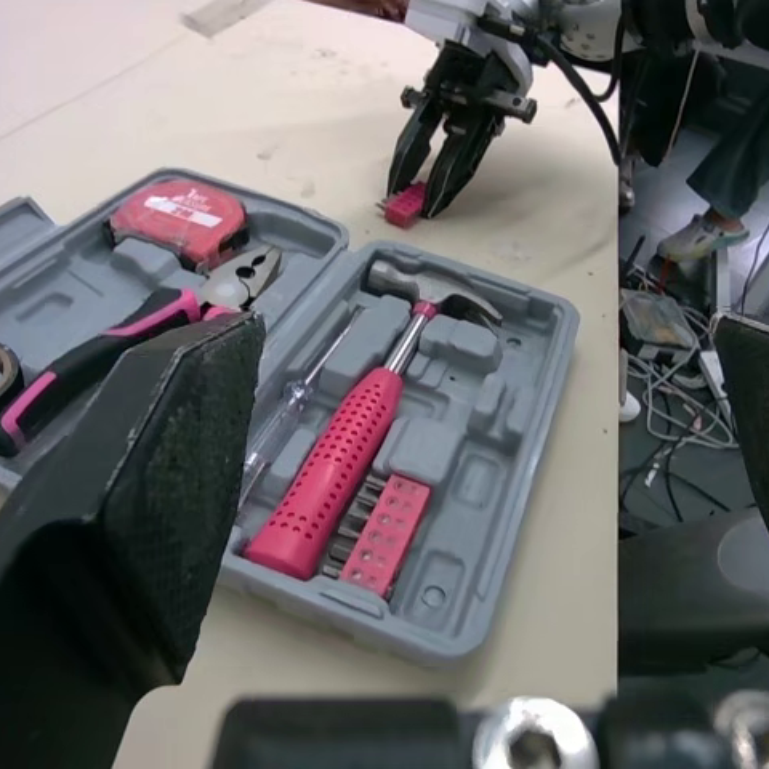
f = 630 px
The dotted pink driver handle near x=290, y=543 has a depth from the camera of 202mm.
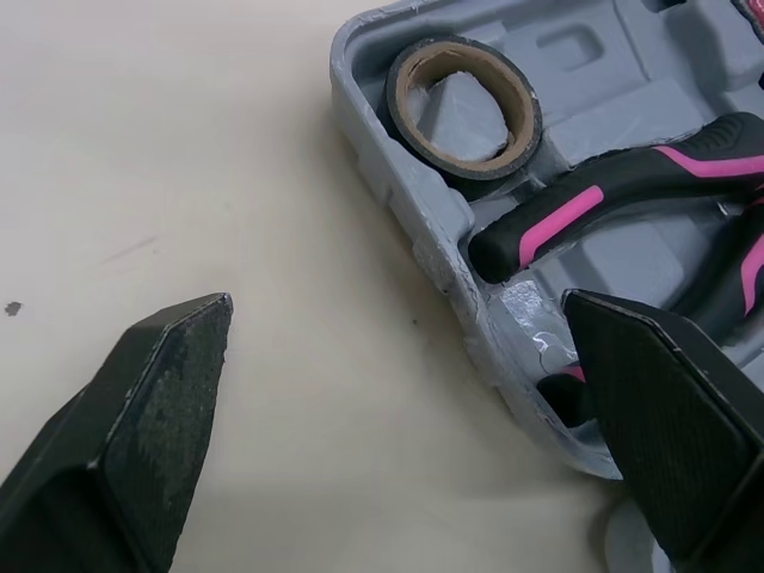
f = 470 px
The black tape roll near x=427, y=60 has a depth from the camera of 117mm.
